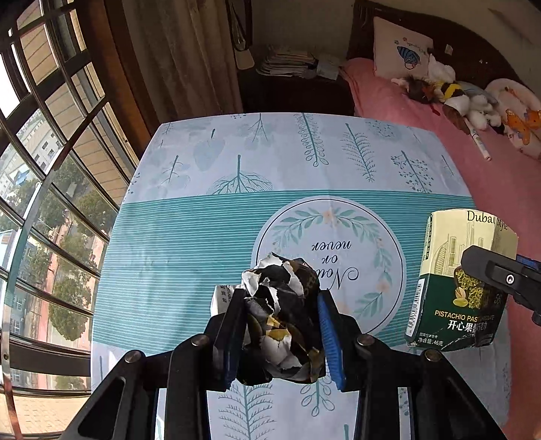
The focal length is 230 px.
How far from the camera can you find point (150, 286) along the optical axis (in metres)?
0.26

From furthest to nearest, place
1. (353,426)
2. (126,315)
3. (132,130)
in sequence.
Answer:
(132,130) > (126,315) > (353,426)

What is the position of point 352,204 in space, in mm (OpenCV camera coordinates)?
(117, -23, 316)

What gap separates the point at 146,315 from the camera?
0.783 feet

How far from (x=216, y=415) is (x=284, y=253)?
210mm

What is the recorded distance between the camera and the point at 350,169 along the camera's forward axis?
355 millimetres

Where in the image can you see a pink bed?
(503, 194)

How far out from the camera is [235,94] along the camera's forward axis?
0.95 metres

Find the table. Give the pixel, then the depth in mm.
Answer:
[182, 246], 290 mm

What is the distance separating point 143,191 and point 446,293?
41.8cm

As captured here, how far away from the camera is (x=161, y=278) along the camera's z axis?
0.872ft

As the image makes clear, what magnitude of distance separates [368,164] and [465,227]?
0.28m

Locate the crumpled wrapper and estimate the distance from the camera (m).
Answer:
(284, 318), 0.097 m

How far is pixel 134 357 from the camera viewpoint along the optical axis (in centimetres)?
6.1

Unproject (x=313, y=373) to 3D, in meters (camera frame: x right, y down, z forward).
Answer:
(0.020, 0.071, 0.089)

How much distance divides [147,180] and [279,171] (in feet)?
0.76

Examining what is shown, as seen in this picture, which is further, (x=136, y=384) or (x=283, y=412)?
(x=283, y=412)

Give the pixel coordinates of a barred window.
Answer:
(39, 172)

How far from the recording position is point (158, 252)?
0.29 metres

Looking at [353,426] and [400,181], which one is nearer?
[353,426]

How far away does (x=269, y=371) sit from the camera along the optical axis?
0.288 feet
